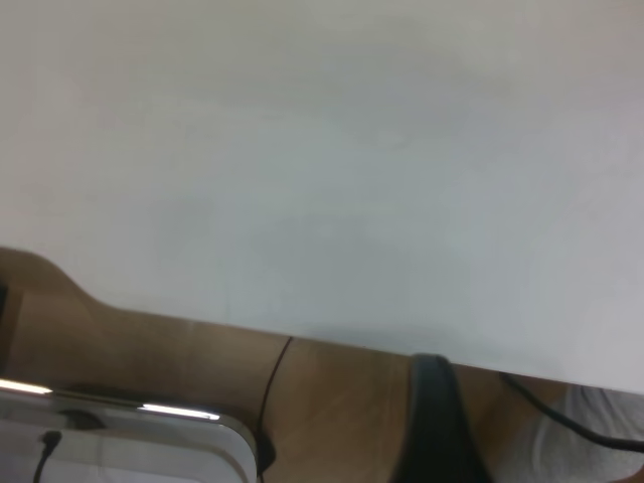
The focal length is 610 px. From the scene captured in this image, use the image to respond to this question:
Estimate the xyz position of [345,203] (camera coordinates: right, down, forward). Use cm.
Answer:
(1.8, -2.7, 38.5)

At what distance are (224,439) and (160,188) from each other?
6.16 inches

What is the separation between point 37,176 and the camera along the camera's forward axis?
37.3 cm

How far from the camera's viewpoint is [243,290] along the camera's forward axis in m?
0.374

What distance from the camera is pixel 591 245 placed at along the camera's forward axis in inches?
15.55

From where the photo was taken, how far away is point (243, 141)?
0.385m

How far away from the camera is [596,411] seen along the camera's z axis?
383 millimetres

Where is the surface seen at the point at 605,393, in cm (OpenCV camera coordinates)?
(17.9, 9.2, 38.4)

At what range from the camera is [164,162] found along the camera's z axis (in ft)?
1.245

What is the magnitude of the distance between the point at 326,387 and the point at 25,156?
0.753 feet

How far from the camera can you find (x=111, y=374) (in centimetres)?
36.6

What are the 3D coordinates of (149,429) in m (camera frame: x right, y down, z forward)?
(-0.099, 0.108, 0.364)

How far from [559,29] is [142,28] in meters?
0.272

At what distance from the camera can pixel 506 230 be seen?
0.392 meters

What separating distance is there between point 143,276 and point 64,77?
132mm

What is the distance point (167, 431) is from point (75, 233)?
0.130m

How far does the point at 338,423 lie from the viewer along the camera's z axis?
1.216 feet

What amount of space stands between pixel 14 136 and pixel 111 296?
4.48 inches
